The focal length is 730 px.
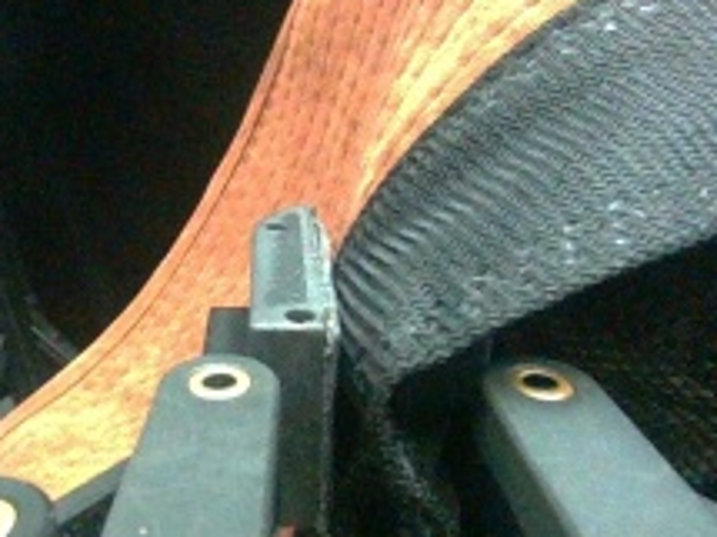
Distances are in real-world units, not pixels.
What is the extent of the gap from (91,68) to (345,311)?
1.23 m

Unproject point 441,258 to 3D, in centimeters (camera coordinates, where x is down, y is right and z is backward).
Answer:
(-0.1, 0.9, -8.4)

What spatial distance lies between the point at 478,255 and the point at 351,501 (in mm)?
33

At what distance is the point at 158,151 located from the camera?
48.51 inches

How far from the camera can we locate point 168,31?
111.4 cm

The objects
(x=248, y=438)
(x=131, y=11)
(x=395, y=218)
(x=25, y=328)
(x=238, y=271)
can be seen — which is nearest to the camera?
(x=248, y=438)

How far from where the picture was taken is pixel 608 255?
0.08 metres

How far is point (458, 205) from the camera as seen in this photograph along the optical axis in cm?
8.5

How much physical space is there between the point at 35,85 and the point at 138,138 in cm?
20.9

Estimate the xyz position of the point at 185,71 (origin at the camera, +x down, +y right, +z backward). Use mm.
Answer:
(-320, -283, -1144)

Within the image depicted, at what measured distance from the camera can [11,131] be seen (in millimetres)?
1268

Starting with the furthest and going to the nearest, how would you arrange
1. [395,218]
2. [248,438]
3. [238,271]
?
1. [238,271]
2. [395,218]
3. [248,438]

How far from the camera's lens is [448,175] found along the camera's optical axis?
8.5 cm

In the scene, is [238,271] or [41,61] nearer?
[238,271]

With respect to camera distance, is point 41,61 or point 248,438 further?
point 41,61

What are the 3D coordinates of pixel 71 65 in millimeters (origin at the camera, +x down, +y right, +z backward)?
(-348, -490, -1178)

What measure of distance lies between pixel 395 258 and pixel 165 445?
0.04m

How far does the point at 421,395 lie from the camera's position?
3.26 inches

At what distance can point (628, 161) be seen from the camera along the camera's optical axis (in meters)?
0.08

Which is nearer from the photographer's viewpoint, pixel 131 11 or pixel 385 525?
pixel 385 525

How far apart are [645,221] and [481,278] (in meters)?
0.02

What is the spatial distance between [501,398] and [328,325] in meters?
0.02

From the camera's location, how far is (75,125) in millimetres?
1237
